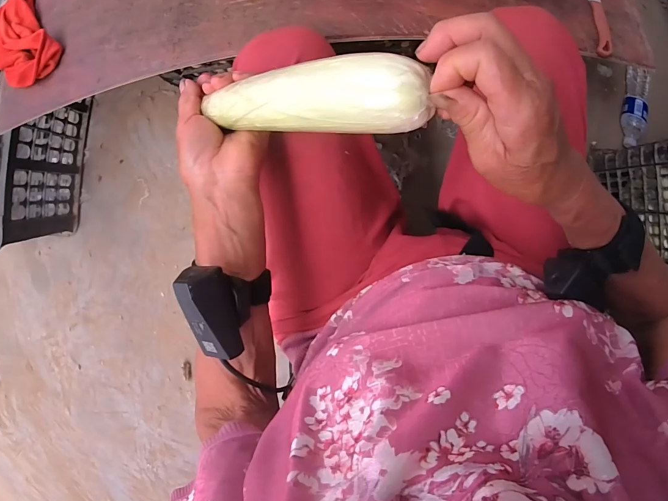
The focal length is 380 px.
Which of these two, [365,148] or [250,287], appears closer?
[250,287]

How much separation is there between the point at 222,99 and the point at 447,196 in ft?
0.900

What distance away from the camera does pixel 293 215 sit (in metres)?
0.339

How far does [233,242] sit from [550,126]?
229 mm

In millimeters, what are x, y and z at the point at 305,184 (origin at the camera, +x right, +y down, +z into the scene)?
(-25, -58, 327)

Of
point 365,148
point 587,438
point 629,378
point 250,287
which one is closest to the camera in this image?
point 587,438

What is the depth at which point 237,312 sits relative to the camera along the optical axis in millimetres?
265

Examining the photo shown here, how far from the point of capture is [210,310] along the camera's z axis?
24.7 centimetres

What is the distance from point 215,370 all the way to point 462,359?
208mm

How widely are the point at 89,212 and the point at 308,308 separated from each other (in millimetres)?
656

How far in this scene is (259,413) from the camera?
0.304m

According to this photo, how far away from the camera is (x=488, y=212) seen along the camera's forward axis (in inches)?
14.46

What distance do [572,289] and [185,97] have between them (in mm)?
342

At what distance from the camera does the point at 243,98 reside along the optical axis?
248 millimetres

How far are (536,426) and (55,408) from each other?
1187 millimetres

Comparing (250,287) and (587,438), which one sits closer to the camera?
(587,438)

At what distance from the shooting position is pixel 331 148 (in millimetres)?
330

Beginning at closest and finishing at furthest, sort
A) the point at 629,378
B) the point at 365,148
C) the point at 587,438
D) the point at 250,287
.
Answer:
the point at 587,438 < the point at 629,378 < the point at 250,287 < the point at 365,148

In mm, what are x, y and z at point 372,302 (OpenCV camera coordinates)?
(30, 40, 287)

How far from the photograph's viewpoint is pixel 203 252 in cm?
28.5

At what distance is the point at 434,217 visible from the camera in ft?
1.539

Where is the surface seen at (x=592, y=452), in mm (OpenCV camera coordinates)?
(114, 88, 118)
